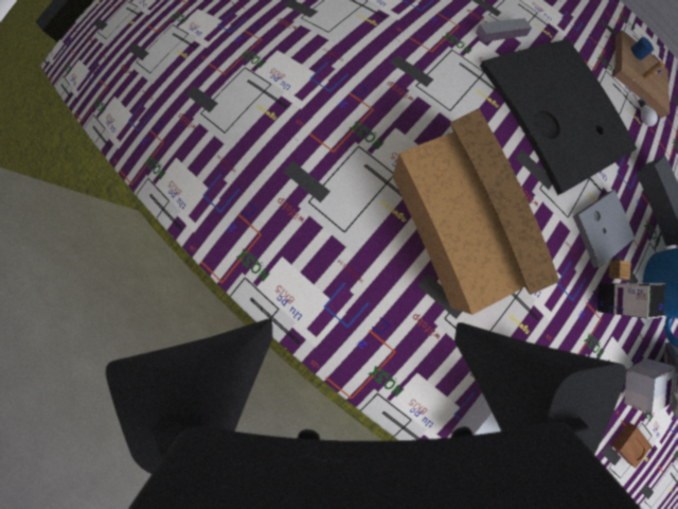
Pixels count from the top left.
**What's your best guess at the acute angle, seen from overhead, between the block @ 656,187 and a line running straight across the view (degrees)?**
61°

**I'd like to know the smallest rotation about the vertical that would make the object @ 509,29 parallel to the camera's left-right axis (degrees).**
21°

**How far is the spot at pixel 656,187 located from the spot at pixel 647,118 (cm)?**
11 centimeters

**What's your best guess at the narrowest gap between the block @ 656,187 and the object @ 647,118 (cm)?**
6 centimeters

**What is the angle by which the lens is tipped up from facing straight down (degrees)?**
6°

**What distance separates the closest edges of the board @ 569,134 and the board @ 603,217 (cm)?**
3 centimeters

